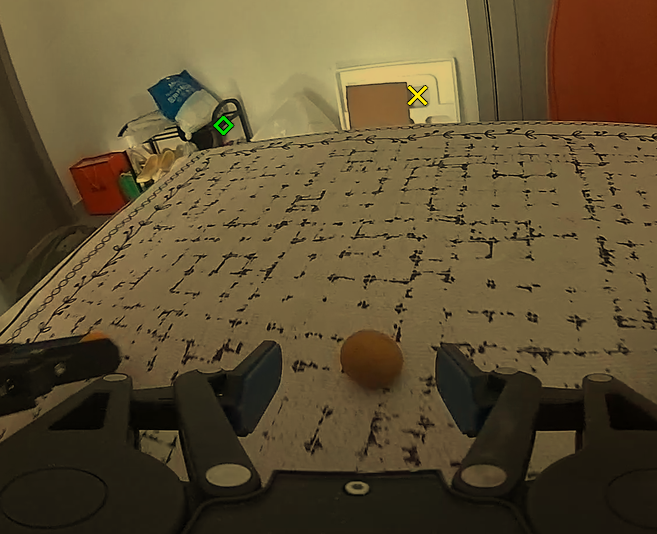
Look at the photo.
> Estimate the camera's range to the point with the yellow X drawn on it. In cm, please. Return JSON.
{"estimate_cm": 153.8}
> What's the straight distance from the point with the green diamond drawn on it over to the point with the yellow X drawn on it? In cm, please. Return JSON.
{"estimate_cm": 81.1}
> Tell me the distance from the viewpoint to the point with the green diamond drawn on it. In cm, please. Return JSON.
{"estimate_cm": 174.4}
